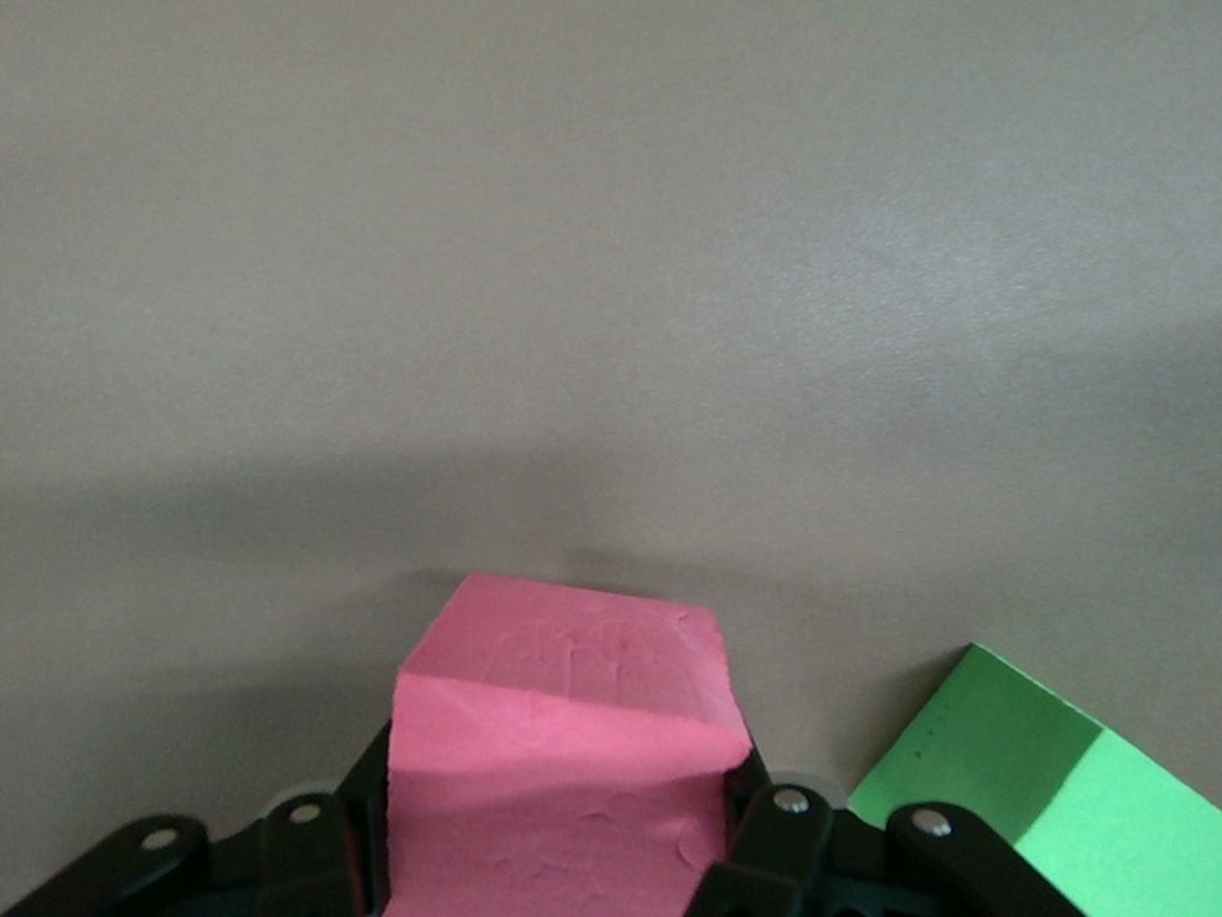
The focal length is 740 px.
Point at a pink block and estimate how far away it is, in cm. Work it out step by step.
Location: (566, 736)
Edge pixels: (392, 744), (747, 753)
Apparent size = √((747 - 392)² + (753 - 744)²) = 355 px
Real size ≈ 6.0 cm
Distance from the camera = focal length × real size / apparent size = 740 × 6.0 / 355 = 12.5 cm
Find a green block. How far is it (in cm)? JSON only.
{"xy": [1100, 820], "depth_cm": 16.2}
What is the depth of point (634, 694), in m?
0.127
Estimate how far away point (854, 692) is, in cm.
22.0
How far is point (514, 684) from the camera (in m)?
0.122
